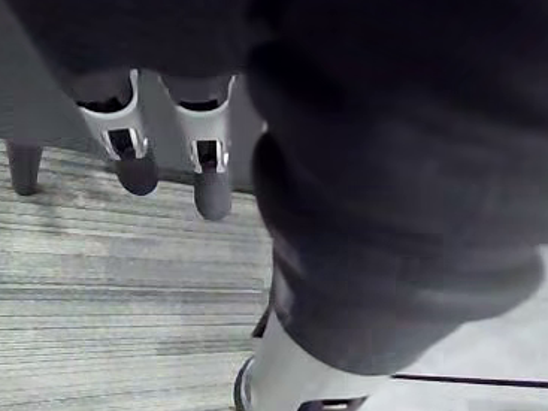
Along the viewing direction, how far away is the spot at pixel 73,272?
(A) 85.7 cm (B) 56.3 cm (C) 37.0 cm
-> (B)
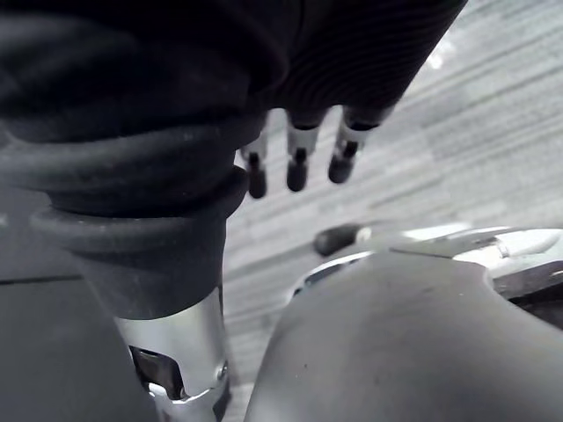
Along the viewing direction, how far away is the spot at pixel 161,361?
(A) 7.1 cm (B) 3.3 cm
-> (A)
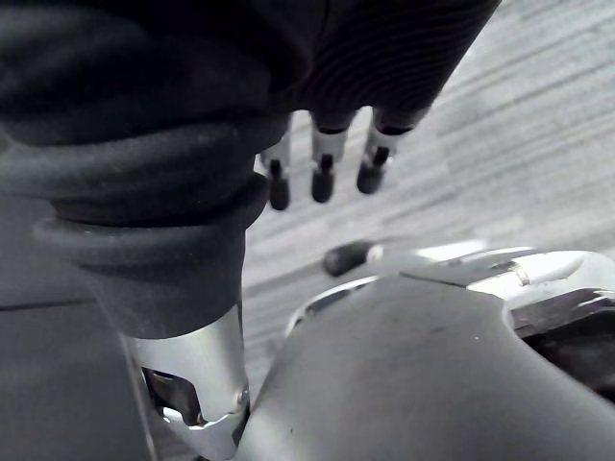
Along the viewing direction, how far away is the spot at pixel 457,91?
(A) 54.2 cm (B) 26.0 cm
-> (A)
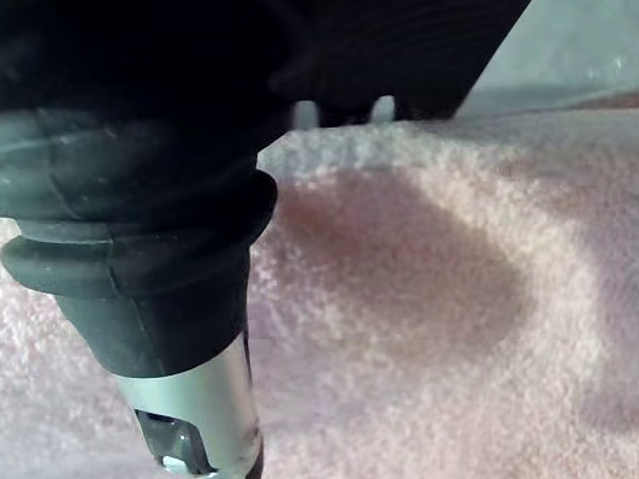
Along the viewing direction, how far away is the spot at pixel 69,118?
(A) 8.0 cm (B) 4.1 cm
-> (B)
